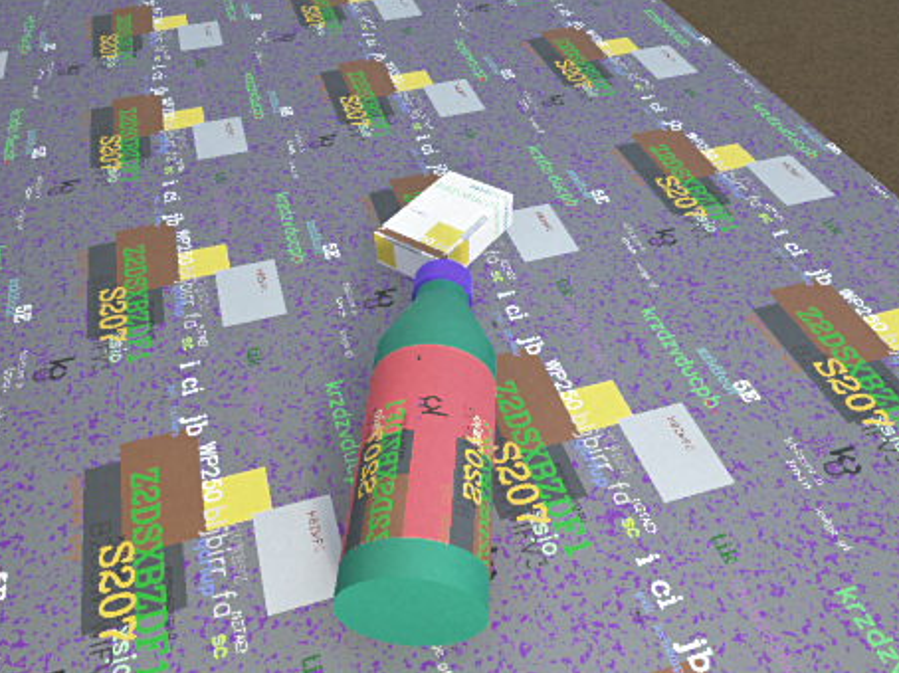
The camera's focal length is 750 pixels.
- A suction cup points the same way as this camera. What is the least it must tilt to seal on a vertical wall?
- 44°
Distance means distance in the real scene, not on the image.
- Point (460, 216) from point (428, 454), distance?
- 0.195 m
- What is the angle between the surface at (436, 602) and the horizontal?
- 90°
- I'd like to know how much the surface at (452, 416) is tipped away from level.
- 24°
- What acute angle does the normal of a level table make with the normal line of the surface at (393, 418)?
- 26°
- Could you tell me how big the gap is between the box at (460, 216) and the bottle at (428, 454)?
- 0.025 m
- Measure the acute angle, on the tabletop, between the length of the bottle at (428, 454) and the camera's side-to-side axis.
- 87°
